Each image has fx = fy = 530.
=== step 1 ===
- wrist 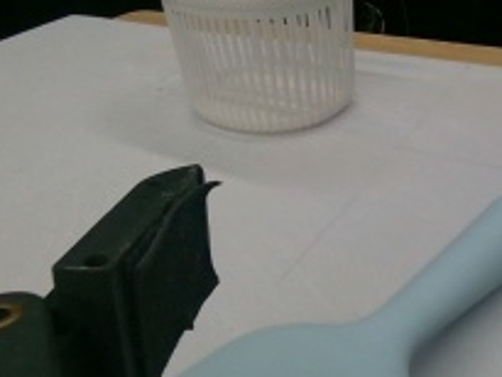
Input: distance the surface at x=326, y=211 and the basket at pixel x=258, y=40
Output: Around 11.3 cm.
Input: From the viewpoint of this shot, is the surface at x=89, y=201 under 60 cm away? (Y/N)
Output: Y
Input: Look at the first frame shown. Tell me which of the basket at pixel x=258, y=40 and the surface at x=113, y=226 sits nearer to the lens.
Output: Pretty sure it's the surface at x=113, y=226.
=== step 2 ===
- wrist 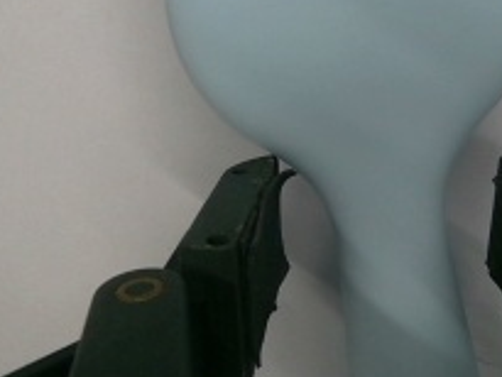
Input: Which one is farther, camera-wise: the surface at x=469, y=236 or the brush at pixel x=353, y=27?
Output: My answer is the surface at x=469, y=236.
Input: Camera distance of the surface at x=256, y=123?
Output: Close to 9.0 cm.
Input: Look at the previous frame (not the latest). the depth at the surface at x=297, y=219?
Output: It's roughly 28.0 cm from the lens.
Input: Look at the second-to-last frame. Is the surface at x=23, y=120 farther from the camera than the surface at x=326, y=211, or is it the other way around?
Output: The more distant is the surface at x=23, y=120.
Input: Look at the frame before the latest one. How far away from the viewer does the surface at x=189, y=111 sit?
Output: The surface at x=189, y=111 sits about 41.3 cm away.
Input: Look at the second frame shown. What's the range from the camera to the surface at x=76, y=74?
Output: The depth is 14.4 cm.
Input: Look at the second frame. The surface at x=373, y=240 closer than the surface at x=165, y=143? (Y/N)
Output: Y
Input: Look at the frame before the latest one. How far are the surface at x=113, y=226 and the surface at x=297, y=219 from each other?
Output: 20.2 cm
